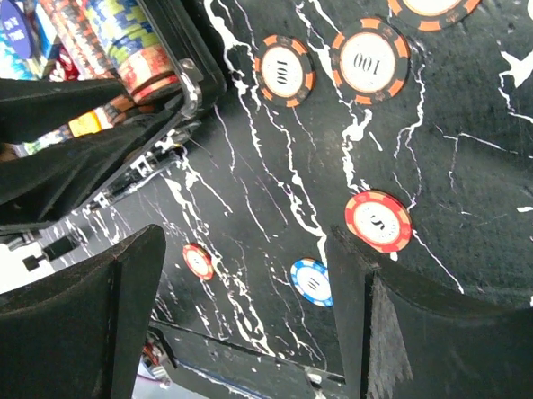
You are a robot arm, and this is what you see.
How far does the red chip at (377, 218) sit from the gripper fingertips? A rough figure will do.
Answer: 10 cm.
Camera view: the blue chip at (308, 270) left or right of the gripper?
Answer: Right.
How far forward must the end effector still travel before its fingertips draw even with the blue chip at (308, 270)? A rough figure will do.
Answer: 5 cm.
